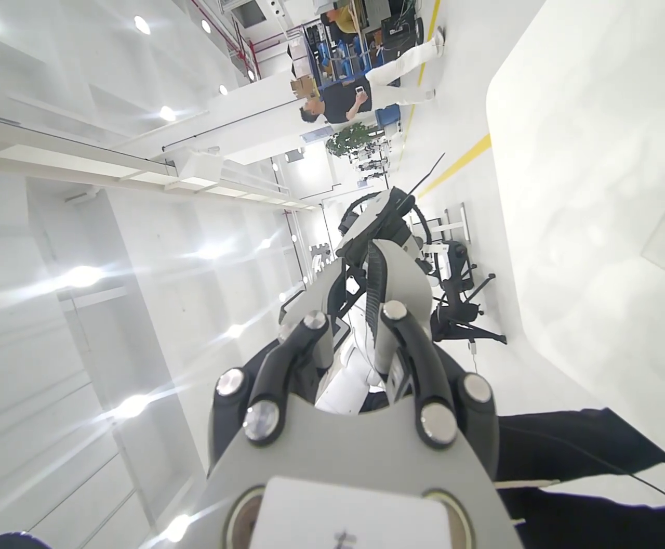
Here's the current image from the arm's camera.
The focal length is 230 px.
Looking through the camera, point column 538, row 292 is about 1.5 feet away.
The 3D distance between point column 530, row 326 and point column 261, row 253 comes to 29.0 feet.
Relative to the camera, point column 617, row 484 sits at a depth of 4.1 feet.
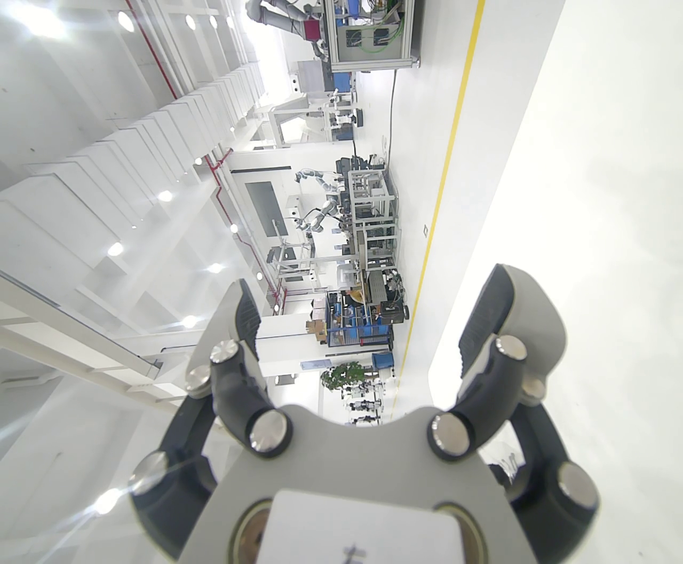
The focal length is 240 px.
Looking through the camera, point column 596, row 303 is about 0.7 feet away.
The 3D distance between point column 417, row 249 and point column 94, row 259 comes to 16.2 feet.
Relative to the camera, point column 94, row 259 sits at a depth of 12.2 feet.
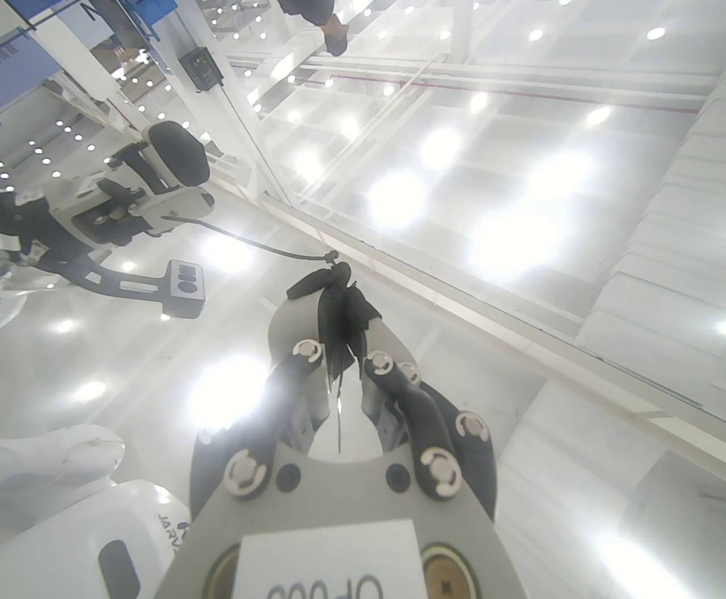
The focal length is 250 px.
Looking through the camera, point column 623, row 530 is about 16.7 feet away.
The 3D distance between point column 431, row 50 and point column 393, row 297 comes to 28.2 feet.
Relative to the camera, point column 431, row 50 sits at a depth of 28.0 feet.
